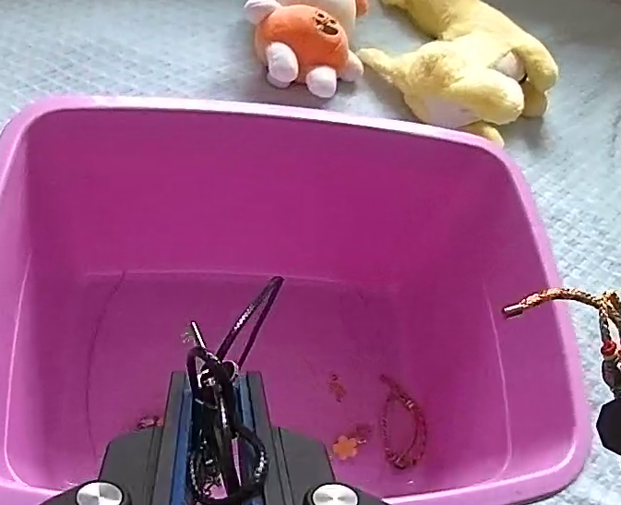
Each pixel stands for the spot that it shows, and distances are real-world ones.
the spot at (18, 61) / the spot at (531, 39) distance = 0.65 metres.
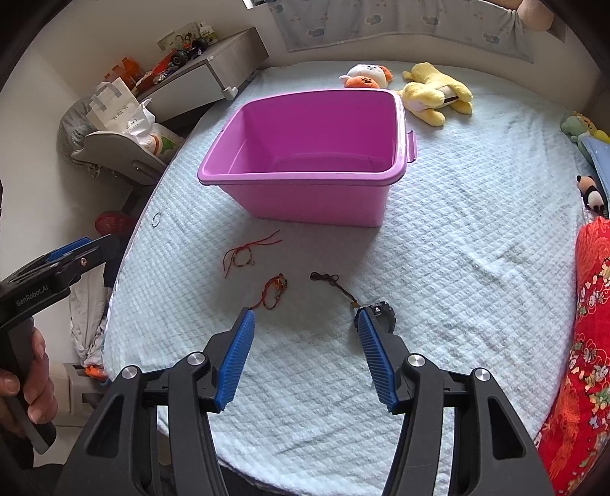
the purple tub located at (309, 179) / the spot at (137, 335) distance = 0.63 metres.
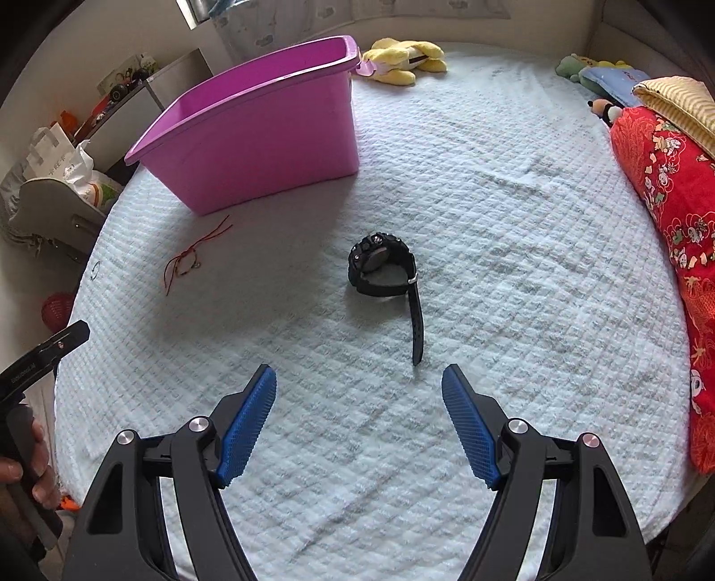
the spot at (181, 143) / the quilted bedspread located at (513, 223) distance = 0.45 metres.
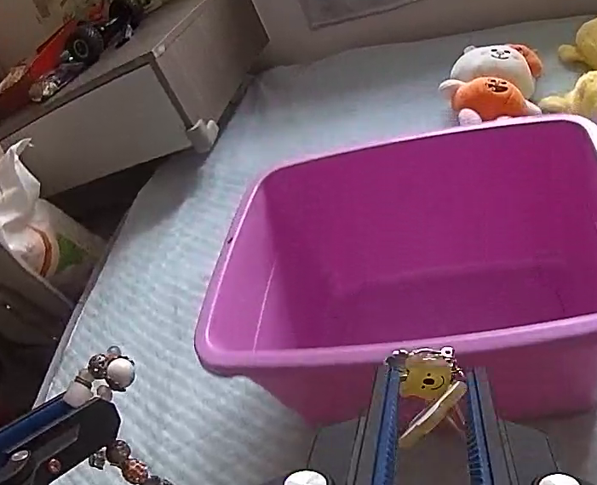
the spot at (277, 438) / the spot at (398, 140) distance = 0.34 metres.
